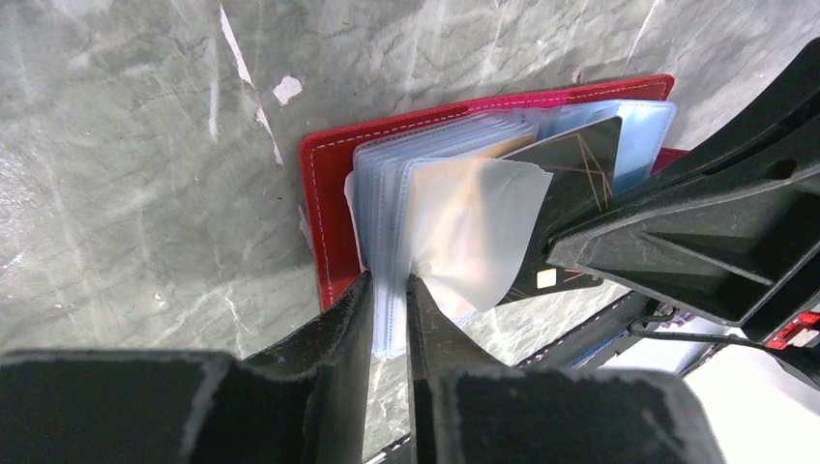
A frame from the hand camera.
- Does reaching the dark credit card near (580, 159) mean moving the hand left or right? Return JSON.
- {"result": "right"}
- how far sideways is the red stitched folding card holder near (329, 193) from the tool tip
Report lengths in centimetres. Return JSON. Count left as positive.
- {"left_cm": 1.9}
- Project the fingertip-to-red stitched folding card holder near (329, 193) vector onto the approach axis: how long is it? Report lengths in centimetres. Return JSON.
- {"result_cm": 1.3}
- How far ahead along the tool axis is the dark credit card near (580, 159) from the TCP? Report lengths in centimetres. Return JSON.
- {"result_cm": 3.4}
